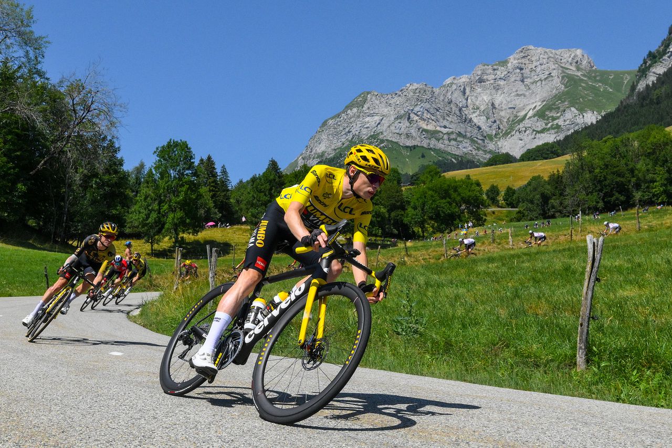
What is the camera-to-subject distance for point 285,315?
3.68 metres

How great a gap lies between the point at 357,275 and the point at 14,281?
2836 centimetres

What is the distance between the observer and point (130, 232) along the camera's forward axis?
71.8m

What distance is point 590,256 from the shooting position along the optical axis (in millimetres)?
8148

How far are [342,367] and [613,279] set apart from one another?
45.3 feet

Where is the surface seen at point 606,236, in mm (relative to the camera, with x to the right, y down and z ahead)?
(20597, 961, 36406)

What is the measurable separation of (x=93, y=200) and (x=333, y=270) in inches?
2325

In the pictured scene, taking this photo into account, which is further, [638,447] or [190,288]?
[190,288]

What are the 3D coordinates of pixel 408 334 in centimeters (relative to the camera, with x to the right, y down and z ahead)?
(144, 219, 948)

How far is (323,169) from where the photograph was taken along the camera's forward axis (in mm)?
4422

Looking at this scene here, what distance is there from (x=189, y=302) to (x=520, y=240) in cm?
4039

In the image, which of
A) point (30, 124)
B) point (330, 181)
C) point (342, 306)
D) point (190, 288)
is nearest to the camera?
point (342, 306)

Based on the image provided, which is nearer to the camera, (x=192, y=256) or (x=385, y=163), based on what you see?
(x=385, y=163)

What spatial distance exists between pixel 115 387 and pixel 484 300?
10269mm

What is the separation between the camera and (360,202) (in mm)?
4633

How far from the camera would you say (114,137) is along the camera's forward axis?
44156mm

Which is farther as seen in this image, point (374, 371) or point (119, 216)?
point (119, 216)

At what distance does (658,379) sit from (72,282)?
31.9 feet

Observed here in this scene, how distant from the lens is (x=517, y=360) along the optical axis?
7828 mm

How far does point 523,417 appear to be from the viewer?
3.60 metres

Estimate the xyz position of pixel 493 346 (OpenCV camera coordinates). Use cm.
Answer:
(277, 216, 841)

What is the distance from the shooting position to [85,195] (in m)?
55.2

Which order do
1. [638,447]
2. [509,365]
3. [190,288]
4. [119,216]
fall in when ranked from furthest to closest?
[119,216]
[190,288]
[509,365]
[638,447]
